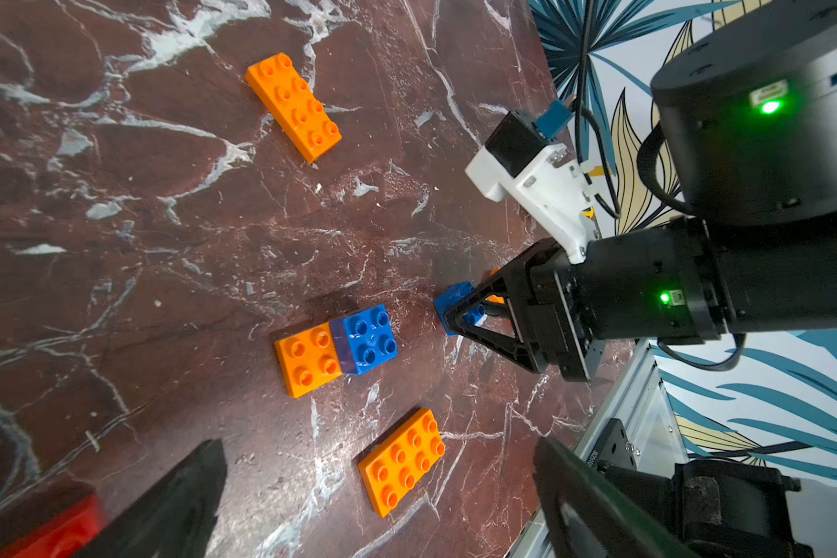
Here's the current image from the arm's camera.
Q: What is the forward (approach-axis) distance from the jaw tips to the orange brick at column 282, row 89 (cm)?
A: Roughly 17.4 cm.
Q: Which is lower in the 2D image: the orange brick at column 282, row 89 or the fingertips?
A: The fingertips.
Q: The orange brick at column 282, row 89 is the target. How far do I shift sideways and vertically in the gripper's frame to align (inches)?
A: 2.4 in to the left, 3.6 in up.
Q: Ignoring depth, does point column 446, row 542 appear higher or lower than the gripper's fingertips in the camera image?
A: Lower.
